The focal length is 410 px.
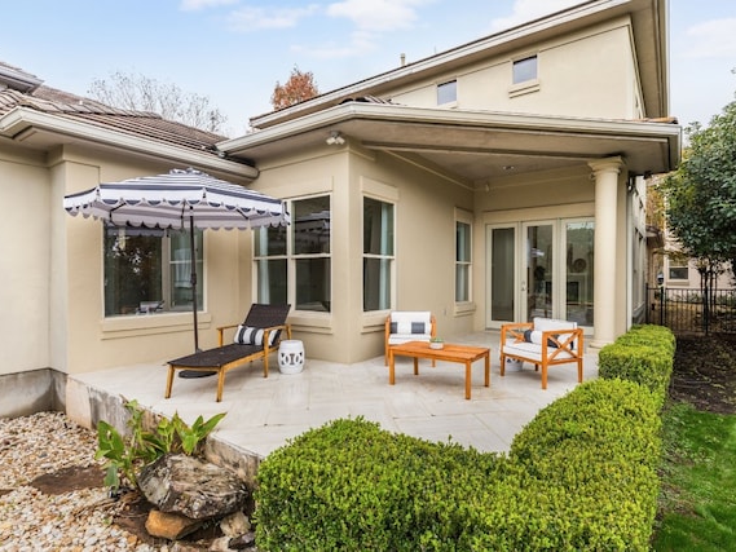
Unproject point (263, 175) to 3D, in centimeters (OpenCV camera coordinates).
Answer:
(-170, -164, 675)

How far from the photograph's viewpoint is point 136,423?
343cm

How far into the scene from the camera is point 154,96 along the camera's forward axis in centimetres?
1703

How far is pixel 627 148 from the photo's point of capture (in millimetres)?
5695

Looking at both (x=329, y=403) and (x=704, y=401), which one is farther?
(x=704, y=401)

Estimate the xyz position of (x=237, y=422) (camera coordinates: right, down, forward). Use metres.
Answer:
(-1.10, 1.23, 3.50)

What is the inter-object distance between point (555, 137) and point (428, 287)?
313 cm

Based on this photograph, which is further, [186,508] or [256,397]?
[256,397]

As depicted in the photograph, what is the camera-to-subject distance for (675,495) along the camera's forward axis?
2.92 m

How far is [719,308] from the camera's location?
12915 mm

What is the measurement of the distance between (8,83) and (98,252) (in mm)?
5309

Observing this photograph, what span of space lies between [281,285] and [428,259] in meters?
2.61

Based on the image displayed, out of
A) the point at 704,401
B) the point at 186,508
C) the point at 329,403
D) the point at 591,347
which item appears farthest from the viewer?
the point at 591,347

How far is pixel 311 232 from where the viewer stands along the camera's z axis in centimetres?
618

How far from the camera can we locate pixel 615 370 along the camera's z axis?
3952 millimetres

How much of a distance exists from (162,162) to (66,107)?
46.0 inches

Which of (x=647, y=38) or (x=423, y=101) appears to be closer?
(x=647, y=38)

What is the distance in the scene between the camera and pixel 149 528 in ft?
9.24

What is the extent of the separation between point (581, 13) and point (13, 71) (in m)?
10.1

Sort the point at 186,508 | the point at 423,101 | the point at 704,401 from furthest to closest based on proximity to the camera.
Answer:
the point at 423,101 → the point at 704,401 → the point at 186,508

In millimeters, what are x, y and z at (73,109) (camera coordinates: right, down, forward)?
(-3703, -2100, 5318)

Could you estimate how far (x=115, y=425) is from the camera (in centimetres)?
431

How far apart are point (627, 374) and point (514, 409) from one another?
3.81ft
